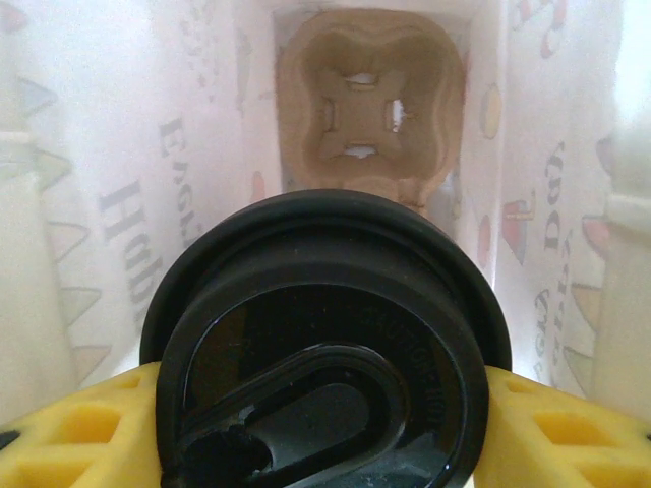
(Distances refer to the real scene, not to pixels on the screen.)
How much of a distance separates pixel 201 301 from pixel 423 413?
49 mm

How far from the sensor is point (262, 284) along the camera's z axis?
0.07m

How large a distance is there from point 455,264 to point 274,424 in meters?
0.05

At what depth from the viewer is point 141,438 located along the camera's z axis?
0.07 m

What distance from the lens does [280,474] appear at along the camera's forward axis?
8.2cm

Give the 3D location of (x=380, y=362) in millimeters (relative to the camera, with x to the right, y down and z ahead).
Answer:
(10, 24, 78)

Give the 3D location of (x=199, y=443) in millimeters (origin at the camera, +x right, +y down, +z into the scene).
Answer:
(-25, 40, 77)

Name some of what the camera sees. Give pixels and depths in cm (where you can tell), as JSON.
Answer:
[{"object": "white printed paper bag", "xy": [123, 203]}, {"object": "brown cardboard cup tray", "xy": [366, 102]}, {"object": "takeout coffee", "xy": [326, 325], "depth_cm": 7.8}]

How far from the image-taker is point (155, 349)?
0.09m

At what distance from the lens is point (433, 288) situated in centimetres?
8.0

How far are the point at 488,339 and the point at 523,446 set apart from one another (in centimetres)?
2.6

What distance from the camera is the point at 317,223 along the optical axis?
0.282 ft

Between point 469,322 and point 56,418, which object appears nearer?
point 56,418

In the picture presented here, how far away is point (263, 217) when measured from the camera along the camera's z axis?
0.09m

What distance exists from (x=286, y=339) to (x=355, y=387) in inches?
0.66

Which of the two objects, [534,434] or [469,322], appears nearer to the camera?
[534,434]

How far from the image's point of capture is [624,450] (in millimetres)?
60
